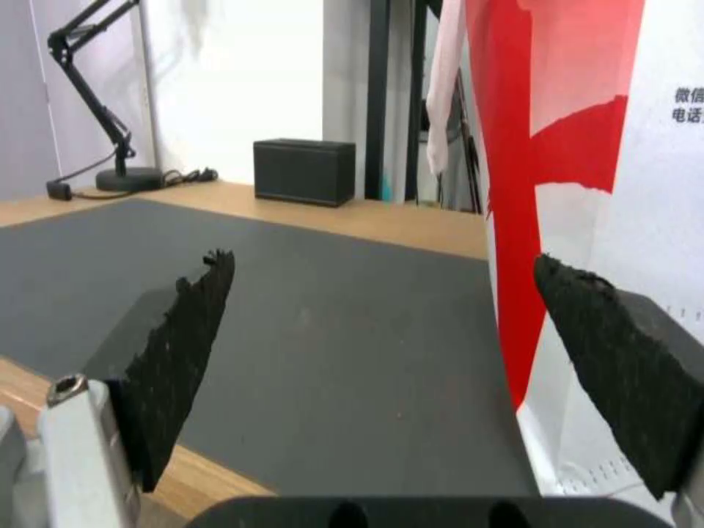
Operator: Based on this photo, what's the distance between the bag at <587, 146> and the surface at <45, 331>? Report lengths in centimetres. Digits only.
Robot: 45.4
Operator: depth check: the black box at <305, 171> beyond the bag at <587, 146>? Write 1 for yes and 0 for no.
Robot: 1
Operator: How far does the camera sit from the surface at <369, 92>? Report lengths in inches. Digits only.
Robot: 36.2
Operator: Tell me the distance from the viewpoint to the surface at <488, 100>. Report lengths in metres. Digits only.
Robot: 0.223
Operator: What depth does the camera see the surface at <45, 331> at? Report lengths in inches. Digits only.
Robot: 13.5
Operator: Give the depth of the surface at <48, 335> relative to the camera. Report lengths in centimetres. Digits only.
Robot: 33.9
